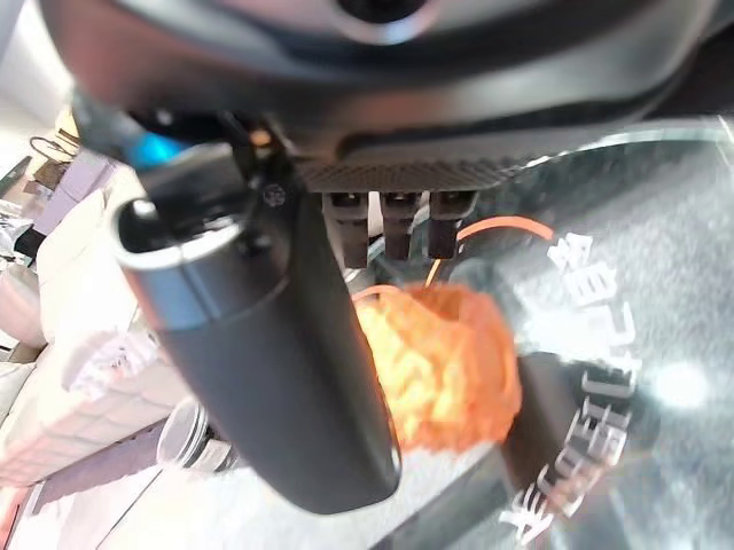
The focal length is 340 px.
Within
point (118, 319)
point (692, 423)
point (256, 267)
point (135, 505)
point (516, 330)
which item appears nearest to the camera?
point (256, 267)

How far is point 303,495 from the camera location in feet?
0.262

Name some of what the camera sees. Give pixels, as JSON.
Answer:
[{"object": "orange fruit", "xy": [443, 362]}]

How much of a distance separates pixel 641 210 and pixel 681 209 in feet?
0.061

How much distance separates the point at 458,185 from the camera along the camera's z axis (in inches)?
3.11

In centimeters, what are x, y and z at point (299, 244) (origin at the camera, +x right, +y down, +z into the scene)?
(-1.1, -0.7, 6.1)

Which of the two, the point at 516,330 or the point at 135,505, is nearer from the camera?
the point at 516,330

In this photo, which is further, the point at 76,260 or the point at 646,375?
the point at 76,260

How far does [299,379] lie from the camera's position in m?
0.065

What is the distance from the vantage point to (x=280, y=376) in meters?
0.064

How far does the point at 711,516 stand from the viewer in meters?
0.132

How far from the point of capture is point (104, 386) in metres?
0.816

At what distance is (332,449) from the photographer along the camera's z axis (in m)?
0.075

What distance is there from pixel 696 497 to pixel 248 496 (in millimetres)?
318

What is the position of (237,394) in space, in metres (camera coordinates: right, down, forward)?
(-0.023, 0.020, 0.064)

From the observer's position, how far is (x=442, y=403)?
0.554ft

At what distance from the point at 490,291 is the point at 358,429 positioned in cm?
19.6

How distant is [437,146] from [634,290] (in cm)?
18.7
